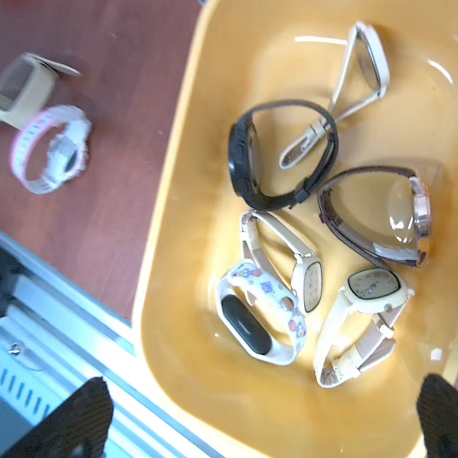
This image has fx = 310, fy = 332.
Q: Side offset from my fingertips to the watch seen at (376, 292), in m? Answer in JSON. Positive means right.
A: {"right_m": 0.063}
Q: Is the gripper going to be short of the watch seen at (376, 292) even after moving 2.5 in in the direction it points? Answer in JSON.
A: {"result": true}
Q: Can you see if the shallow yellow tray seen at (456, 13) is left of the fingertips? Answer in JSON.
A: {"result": false}
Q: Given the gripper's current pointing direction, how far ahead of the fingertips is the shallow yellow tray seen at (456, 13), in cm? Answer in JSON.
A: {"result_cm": 12.0}
